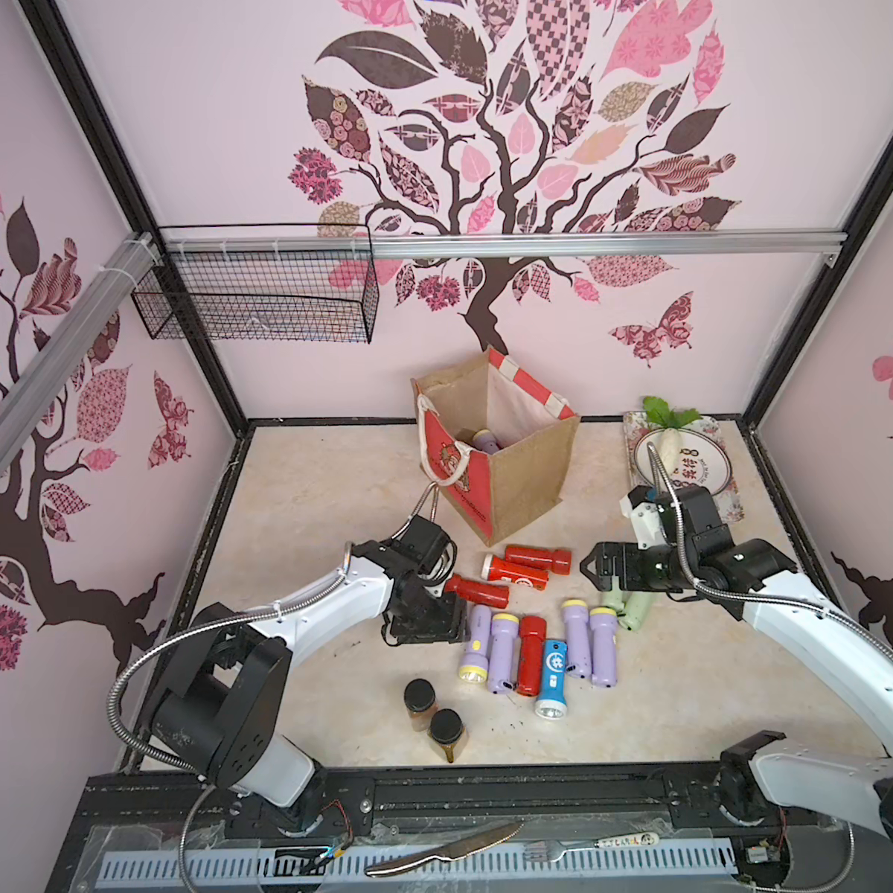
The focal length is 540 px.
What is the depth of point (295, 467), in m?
1.152
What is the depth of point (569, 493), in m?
1.105
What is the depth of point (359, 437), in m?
1.207
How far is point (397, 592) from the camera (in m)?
0.646
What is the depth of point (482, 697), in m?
0.853
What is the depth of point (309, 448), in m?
1.197
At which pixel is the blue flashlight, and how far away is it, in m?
(554, 702), 0.806 m
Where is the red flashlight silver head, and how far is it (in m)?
(494, 568), 0.948 m
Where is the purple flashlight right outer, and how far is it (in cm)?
(605, 621), 89.0 cm
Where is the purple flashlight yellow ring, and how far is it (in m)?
(504, 626), 0.884 m
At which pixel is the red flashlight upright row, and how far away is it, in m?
(533, 630), 0.886 m
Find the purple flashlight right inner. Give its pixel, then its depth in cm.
(577, 637), 87.7 cm
